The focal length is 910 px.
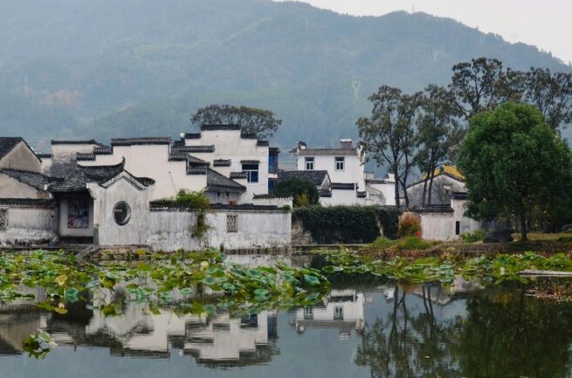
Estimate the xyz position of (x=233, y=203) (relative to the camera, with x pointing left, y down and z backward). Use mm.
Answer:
(2671, 755, -46157)

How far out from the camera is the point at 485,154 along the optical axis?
38.7m

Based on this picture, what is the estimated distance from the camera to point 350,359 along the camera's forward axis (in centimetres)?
1301

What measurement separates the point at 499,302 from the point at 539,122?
66.4 feet

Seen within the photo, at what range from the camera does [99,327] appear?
49.7 ft

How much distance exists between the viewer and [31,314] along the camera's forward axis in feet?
54.8

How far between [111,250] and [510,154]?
56.0 feet

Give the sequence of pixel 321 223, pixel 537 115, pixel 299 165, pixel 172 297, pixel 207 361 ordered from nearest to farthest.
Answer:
pixel 207 361 < pixel 172 297 < pixel 537 115 < pixel 321 223 < pixel 299 165

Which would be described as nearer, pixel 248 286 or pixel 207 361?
pixel 207 361

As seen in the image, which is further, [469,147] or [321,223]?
[321,223]

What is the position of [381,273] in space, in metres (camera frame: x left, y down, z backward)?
(-3.21, 2.86, -30.77)

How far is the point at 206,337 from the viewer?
14331 mm

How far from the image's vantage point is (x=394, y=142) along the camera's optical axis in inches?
2431

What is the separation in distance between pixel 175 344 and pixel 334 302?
307 inches

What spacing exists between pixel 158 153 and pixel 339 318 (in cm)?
2970

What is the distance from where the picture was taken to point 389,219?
54.0 metres

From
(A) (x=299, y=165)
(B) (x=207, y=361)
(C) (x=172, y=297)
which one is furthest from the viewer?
(A) (x=299, y=165)

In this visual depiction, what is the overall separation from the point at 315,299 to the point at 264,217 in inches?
1014

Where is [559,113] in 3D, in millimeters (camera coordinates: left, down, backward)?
(-18234, -5046, -62180)

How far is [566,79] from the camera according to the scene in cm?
6309

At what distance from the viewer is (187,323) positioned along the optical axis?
629 inches

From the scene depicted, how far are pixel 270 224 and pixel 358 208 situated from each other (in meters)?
7.92

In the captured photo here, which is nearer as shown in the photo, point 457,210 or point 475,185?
point 475,185
